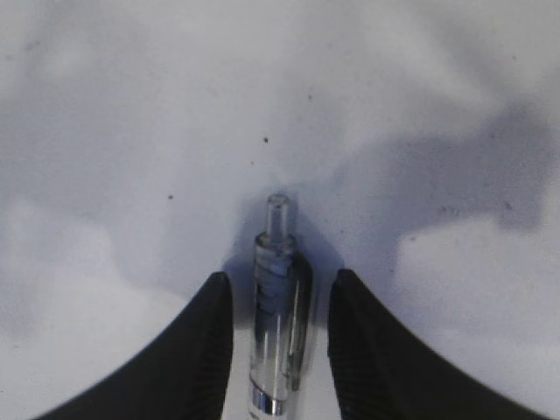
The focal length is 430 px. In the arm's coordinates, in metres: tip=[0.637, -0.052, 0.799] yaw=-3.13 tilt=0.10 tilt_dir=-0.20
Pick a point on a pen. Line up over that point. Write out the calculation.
Pen: at (276, 303)
Going straight down, the gripper lands at: (277, 283)
Gap right in the picture ~ 0.000 m
Gap up in the picture ~ 0.001 m
Picture right, in the arm's axes = (cos(yaw), sin(yaw)) = (cos(-3.13), sin(-3.13)) = (-1.000, -0.012)
Picture up, in the arm's axes = (-sin(yaw), cos(yaw)) = (0.012, -1.000)
Move = gap right * picture right + gap up * picture up = 0.000 * (-1.000, -0.012) + 0.001 * (0.012, -1.000) = (0.000, -0.001) m
Target = tip + move = (0.637, -0.052) + (0.000, -0.001) = (0.637, -0.053) m
Distance to move = sqrt(0.000**2 + (-0.001)**2) = 0.001 m
Lined up to begin with (within 0.02 m)? 0.001 < 0.02, so yes
